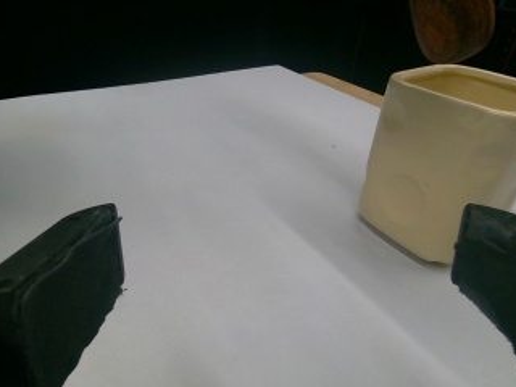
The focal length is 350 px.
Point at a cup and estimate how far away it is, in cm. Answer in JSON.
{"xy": [457, 152], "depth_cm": 18.5}
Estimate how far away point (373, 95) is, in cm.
55.2
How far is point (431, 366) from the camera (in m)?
0.174
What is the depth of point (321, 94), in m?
0.517
